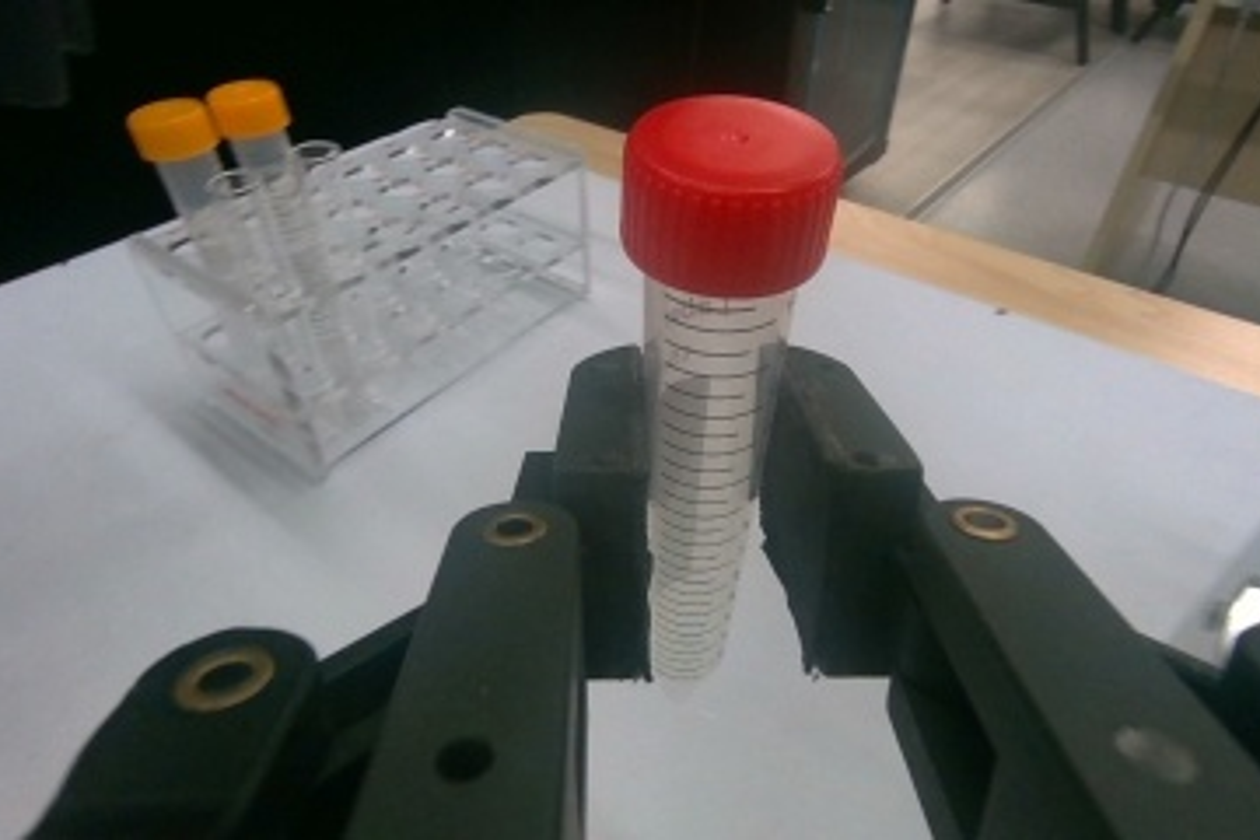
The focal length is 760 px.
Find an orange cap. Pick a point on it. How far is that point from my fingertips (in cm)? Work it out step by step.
Where the fingertips would meet: pixel (710, 478), depth ≈ 11.2 cm
Orange cap: pixel (169, 127), depth ≈ 21.7 cm
Ahead = object depth - fingertip depth = 21.7 - 11.2 = 10.5 cm
Right of the fingertips ≈ -14.7 cm
Down from the fingertips ≈ -9.3 cm
Distance = sqrt(ahead^2 + right^2 + down^2) = sqrt(10.5^2 + (-14.7)^2 + (-9.3)^2) = 20.3 cm
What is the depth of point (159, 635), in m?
0.23
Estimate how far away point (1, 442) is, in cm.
29.0
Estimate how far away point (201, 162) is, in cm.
22.5
